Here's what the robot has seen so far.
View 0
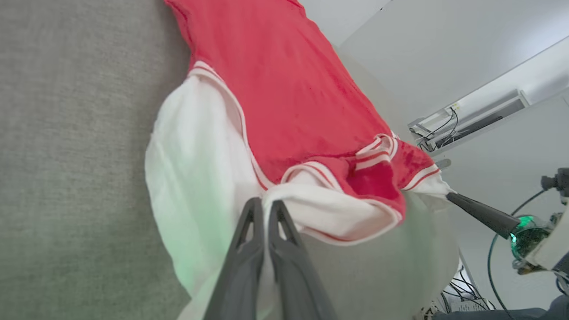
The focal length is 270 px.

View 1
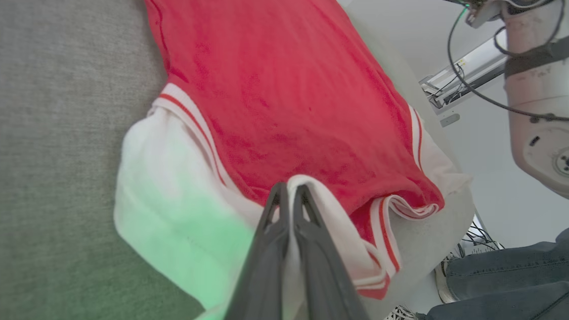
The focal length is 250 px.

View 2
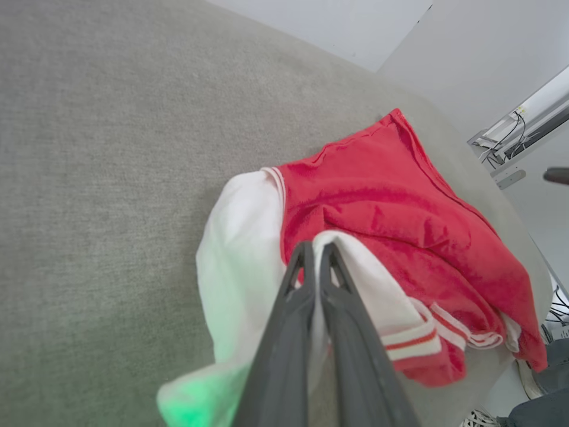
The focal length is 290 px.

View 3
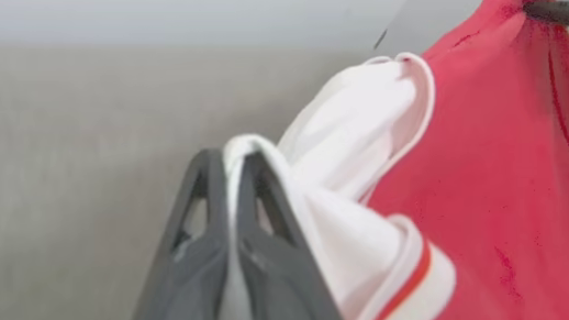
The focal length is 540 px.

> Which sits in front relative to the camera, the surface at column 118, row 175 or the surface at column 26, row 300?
the surface at column 26, row 300
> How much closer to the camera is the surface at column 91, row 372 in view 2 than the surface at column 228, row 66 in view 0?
8.4 cm
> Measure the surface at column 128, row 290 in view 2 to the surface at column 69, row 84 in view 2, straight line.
12.4 cm
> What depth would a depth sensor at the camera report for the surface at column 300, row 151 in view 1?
18.1 cm
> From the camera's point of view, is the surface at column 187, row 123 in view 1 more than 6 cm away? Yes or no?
yes
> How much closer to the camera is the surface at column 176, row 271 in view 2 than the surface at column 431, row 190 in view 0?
21.8 cm
